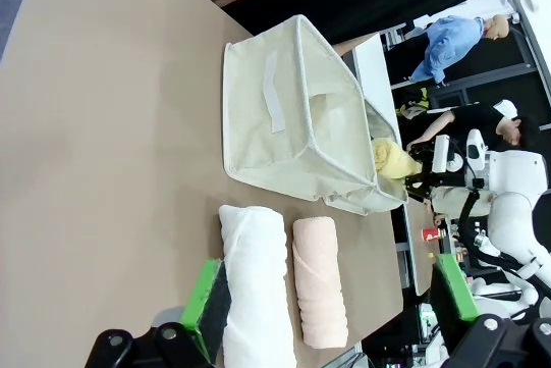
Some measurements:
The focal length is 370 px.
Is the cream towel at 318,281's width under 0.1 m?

yes

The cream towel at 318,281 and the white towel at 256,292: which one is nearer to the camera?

the white towel

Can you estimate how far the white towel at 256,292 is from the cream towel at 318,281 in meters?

approx. 0.182 m

